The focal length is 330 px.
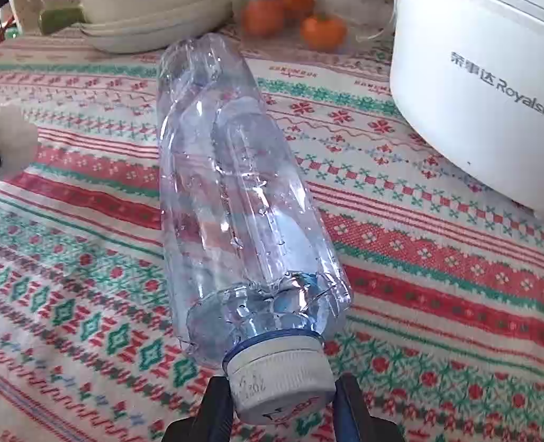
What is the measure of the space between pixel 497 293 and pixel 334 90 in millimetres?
172

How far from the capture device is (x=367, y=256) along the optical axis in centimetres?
15.3

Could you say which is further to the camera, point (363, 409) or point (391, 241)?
point (391, 241)

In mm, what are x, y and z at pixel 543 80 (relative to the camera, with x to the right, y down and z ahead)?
(132, -76, 138)

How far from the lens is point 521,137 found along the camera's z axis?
165 millimetres

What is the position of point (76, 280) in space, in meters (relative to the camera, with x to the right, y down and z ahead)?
(-0.088, 0.024, 0.149)

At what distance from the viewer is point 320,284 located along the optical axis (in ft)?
0.363

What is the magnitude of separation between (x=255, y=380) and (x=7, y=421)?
0.110 m

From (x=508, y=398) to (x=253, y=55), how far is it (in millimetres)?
295

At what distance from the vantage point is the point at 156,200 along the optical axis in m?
0.180

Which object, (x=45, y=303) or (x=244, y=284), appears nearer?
(x=244, y=284)

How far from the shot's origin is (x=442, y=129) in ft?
0.629

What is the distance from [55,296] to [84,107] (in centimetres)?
16.9

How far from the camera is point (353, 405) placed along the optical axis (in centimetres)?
8.7

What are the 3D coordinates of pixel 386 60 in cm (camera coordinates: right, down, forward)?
(9.5, -13.9, 28.4)

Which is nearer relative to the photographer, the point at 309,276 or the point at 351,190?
the point at 309,276

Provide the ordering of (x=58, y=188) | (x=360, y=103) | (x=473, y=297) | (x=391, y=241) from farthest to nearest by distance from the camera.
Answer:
(x=360, y=103) > (x=58, y=188) > (x=391, y=241) > (x=473, y=297)

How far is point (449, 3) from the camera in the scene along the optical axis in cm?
15.9

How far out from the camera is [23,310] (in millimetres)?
139

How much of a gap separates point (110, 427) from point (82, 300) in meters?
0.058

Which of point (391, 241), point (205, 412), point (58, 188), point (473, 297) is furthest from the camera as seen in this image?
point (58, 188)

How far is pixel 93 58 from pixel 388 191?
0.319 metres

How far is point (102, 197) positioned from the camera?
0.184m
